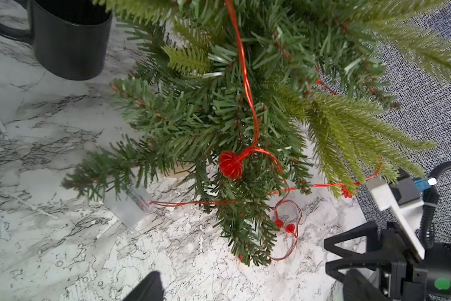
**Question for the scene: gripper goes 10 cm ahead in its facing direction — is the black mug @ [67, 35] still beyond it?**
yes

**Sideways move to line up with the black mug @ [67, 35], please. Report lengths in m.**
left: 0.204

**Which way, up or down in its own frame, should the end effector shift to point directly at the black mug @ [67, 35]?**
up

